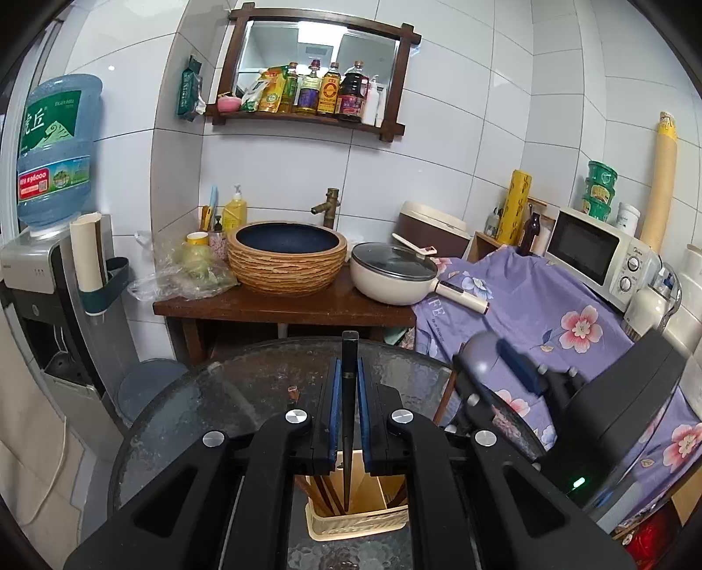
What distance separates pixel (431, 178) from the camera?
105.9 centimetres
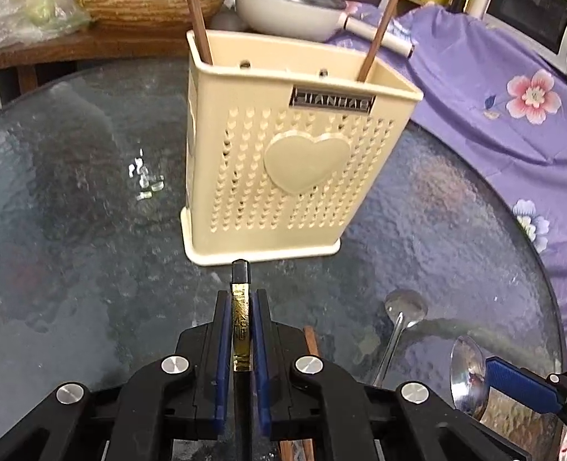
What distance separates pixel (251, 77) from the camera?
15.2 centimetres
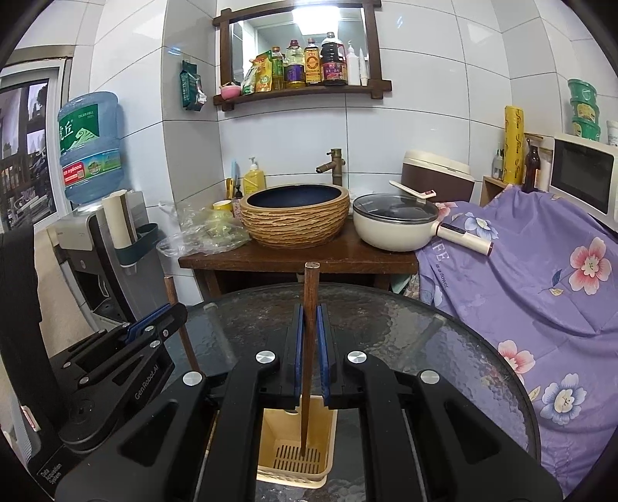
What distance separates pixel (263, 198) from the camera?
90.5 centimetres
